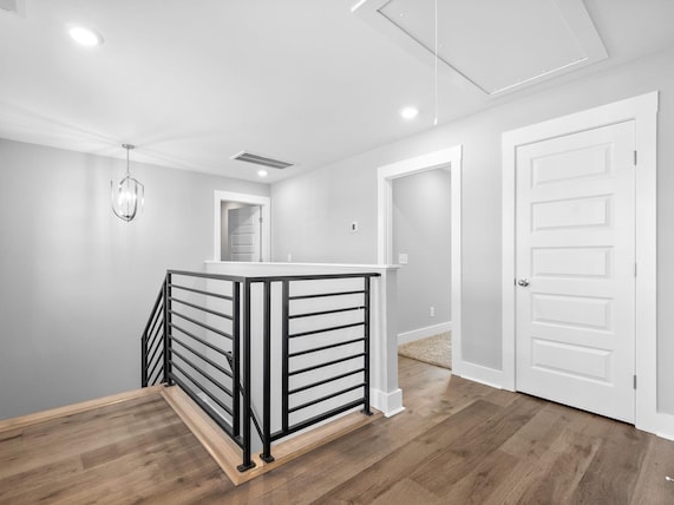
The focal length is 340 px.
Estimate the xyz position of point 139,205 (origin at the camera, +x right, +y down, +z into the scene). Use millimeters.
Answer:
(-2595, -613, 4407)

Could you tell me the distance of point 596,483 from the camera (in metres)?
1.73

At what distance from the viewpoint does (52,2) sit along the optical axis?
1630 mm

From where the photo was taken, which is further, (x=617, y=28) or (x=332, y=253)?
(x=332, y=253)

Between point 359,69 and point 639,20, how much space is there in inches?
60.8

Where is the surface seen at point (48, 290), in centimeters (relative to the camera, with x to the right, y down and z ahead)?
(-328, 43, 378)

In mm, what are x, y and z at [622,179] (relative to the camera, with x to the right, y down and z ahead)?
(1876, -479, 2335)

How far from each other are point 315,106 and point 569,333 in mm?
2645

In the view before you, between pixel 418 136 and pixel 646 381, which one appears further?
pixel 418 136

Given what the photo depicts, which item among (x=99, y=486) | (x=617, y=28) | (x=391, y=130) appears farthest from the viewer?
(x=391, y=130)

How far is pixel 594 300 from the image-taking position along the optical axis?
246cm

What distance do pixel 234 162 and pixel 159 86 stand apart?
198 centimetres

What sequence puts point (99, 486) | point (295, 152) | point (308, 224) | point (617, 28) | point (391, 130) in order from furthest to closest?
point (308, 224) > point (295, 152) > point (391, 130) > point (617, 28) > point (99, 486)

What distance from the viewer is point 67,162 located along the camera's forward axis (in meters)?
3.92

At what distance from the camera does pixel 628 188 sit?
2312 millimetres

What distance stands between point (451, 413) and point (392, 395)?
0.43m

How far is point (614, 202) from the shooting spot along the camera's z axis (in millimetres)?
2367

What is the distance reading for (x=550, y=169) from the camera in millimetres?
2639

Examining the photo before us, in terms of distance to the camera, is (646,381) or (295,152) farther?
(295,152)

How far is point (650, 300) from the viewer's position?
2.23 meters

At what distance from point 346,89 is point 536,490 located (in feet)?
8.86

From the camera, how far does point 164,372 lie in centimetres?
279

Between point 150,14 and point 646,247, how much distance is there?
126 inches
